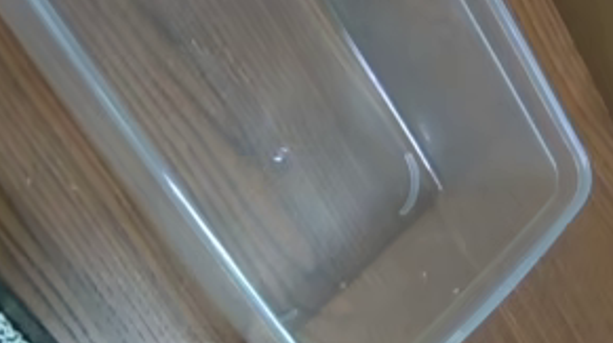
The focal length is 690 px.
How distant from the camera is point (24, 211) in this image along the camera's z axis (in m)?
0.321

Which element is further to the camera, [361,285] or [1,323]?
[361,285]

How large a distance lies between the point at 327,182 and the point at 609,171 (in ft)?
0.758

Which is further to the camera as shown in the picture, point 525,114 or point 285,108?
point 285,108

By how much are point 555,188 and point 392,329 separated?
120 mm

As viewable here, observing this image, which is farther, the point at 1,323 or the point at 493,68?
the point at 493,68

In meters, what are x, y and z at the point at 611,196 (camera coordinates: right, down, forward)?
(0.216, 0.019, 0.513)

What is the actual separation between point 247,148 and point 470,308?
0.146m

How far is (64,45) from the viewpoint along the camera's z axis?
0.247 metres

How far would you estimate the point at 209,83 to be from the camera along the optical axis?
37.6 centimetres

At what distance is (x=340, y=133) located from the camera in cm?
41.2

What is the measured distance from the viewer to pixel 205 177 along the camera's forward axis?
1.209 ft

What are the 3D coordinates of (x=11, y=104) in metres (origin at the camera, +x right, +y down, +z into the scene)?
(-0.144, -0.033, 0.324)

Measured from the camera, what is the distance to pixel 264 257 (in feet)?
1.246

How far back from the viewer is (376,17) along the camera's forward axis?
1.318ft

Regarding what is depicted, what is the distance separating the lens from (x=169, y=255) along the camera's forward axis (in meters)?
0.354

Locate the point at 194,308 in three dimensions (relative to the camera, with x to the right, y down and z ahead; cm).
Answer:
(-6.0, 7.3, 35.7)

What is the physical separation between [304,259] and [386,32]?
0.449ft

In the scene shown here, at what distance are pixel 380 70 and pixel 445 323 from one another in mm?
168

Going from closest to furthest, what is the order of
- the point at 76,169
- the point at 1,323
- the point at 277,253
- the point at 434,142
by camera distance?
the point at 1,323, the point at 76,169, the point at 277,253, the point at 434,142

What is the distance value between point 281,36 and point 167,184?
0.168m

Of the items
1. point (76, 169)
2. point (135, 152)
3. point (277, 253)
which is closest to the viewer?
point (135, 152)

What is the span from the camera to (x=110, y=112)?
254 millimetres
